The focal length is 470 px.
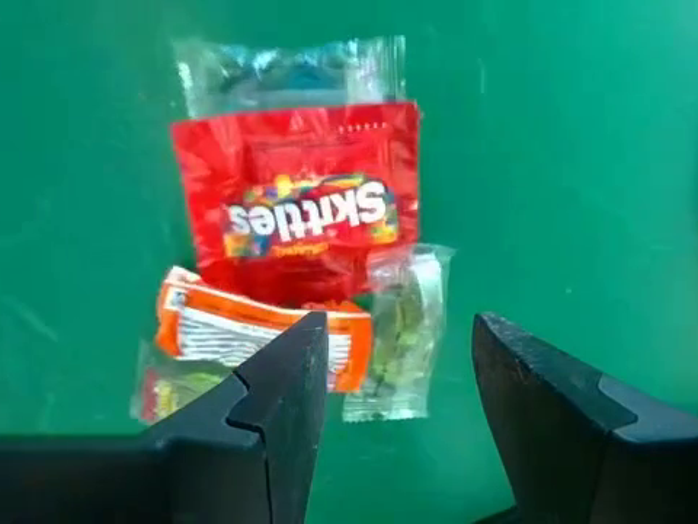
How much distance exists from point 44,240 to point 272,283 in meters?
0.084

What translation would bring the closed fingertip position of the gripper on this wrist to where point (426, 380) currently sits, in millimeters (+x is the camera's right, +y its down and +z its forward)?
(18, 32, 88)

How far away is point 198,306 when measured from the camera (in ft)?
0.549

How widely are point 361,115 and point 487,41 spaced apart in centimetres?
5.6

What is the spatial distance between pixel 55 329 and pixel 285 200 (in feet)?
0.337

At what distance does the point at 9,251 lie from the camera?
17.5 cm

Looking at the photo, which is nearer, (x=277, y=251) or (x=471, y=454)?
(x=277, y=251)

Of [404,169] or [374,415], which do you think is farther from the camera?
[374,415]

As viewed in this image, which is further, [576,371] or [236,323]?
[236,323]

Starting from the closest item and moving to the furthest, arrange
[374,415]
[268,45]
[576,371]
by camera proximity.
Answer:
[576,371]
[268,45]
[374,415]

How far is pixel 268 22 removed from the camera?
0.533ft

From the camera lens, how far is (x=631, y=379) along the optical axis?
206 mm

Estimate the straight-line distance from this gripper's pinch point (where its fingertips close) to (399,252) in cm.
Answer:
7.1

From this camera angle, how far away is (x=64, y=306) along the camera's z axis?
181 millimetres

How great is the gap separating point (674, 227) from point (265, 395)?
194mm

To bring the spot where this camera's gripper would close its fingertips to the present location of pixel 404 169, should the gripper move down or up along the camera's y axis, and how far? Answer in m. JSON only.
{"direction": "up", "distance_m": 0.051}

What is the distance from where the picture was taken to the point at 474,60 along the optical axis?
17.0 cm

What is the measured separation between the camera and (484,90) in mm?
173

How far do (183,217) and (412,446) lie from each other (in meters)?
0.134

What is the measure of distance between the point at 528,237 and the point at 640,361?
81 mm

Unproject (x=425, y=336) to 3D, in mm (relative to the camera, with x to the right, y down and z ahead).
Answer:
(30, 29, 185)

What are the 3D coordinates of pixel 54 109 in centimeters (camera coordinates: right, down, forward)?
(-10.1, -5.2, 16.5)

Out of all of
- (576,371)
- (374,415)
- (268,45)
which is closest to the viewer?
(576,371)

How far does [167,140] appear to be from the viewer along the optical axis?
0.169 meters

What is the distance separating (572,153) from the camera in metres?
0.181

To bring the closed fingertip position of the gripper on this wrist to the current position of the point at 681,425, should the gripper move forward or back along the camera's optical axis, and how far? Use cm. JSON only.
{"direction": "back", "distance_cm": 5.1}

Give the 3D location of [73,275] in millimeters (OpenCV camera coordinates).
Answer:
(-102, 5, 178)
